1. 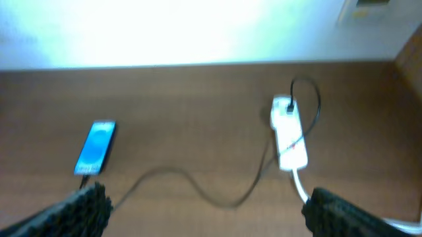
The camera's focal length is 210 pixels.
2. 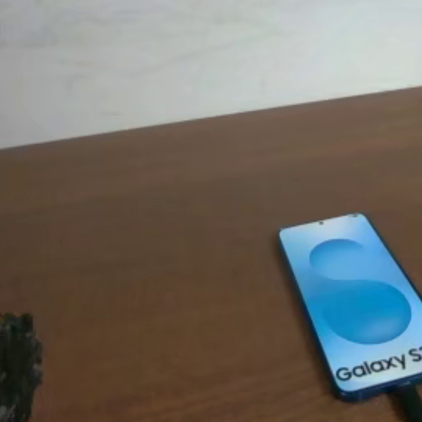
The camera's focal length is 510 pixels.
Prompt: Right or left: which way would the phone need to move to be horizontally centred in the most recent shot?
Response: Left.

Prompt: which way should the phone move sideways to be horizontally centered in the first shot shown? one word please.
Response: Right.

